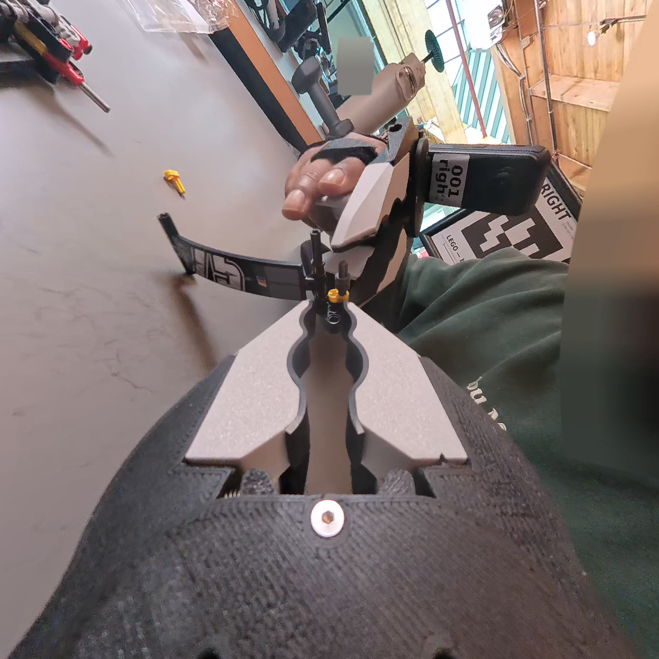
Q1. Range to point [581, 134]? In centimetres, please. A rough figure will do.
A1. 372 centimetres

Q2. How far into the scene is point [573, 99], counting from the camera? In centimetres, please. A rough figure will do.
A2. 339 centimetres

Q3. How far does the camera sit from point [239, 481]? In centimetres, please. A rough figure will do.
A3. 6 centimetres

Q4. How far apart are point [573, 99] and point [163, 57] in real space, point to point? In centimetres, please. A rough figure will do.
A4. 510 centimetres

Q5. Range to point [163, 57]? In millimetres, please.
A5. 296 millimetres

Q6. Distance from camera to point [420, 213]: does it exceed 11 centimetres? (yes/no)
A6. yes

